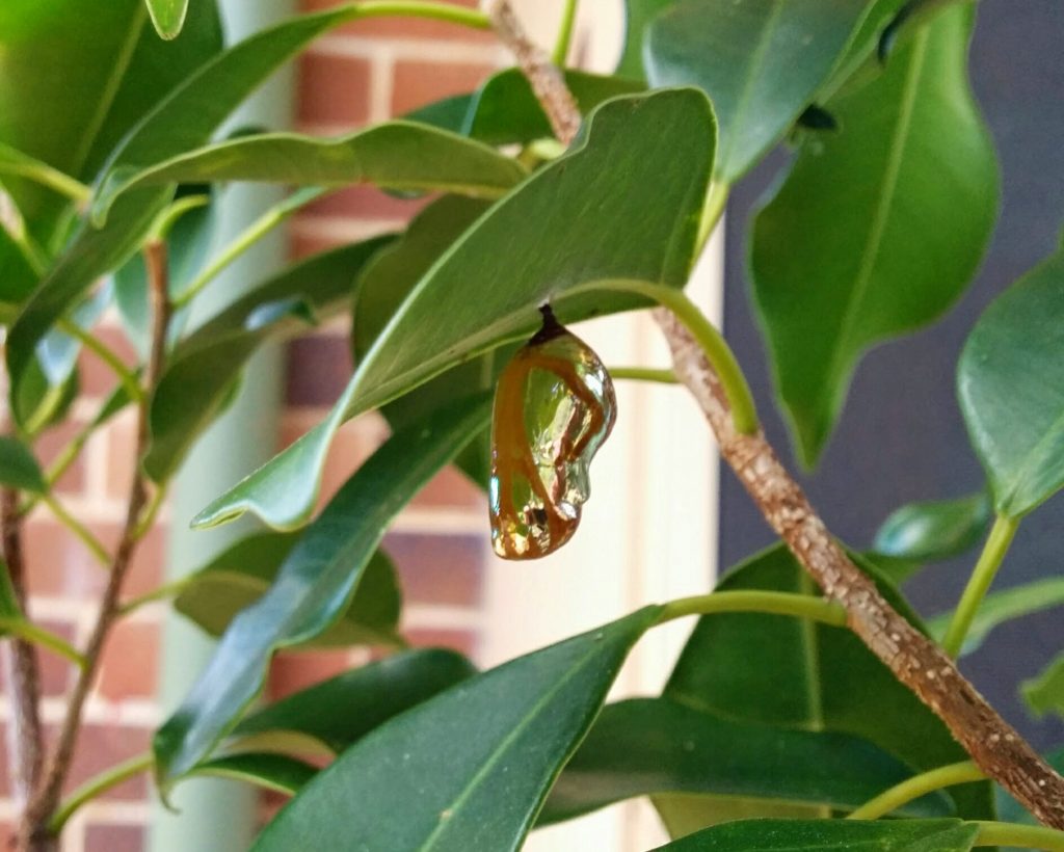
Input: Distance of the thin twig at column 117, row 568 from the lens in cm? Just the number.
Output: 22.1
Input: distance camera the plant stem at column 757, row 607
Measure in cm. Just the number.
Output: 15.6
Input: What's the depth to the spot at pixel column 853, row 169 in cm? Just the number.
Output: 21.1
Input: depth of the metallic pupa at column 546, row 440
Measure in cm. Just the number.
Output: 13.5
Input: Answer this for the image: the spot at pixel column 927, row 84 closer to the camera than the spot at pixel column 488, row 719? True or false?
Output: False.
Input: Find the depth of the spot at pixel column 775, row 20. Measure in cm. Just the number.
Output: 16.9
